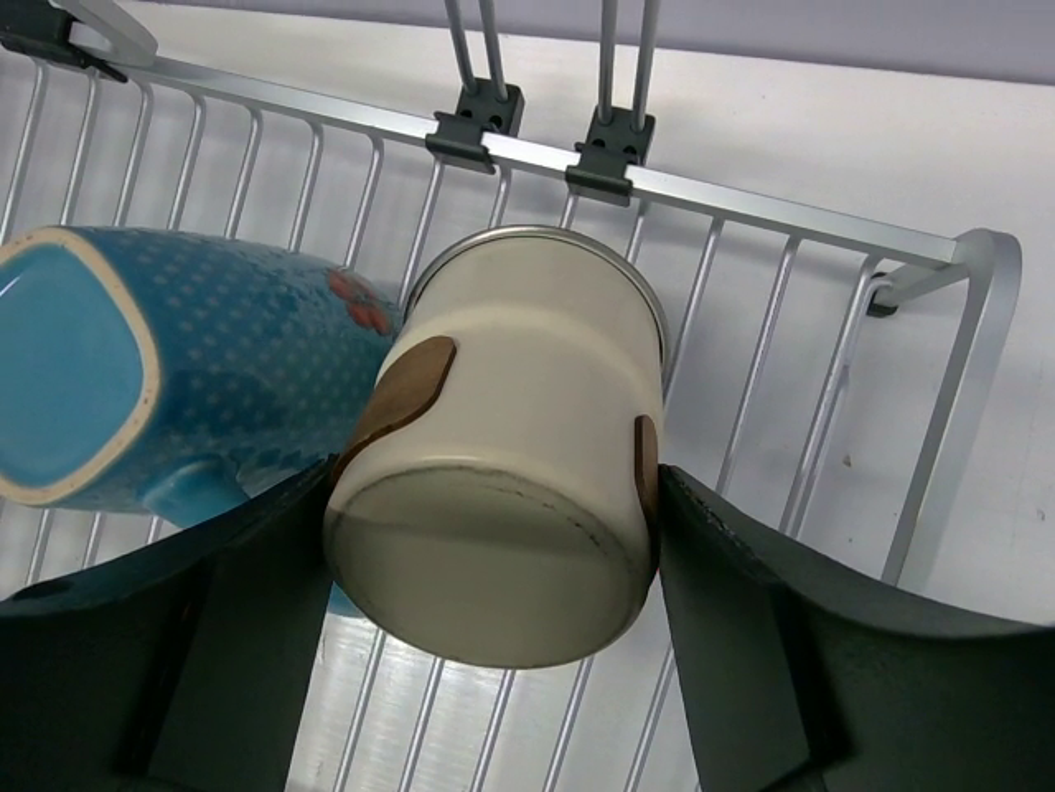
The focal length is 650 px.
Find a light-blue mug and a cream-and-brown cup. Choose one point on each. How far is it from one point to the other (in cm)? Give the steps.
Light-blue mug: at (198, 380), depth ≈ 13.0 cm
Cream-and-brown cup: at (528, 413), depth ≈ 11.5 cm
Gap across the image ≈ 6.7 cm
Depth gap = 13.0 - 11.5 = 1.5 cm
Distance = sqrt(gap across the image^2 + depth gap^2) = sqrt(6.7^2 + 1.5^2) = 6.9 cm
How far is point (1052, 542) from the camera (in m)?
0.229
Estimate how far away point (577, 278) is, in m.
0.149
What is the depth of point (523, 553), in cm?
11.5
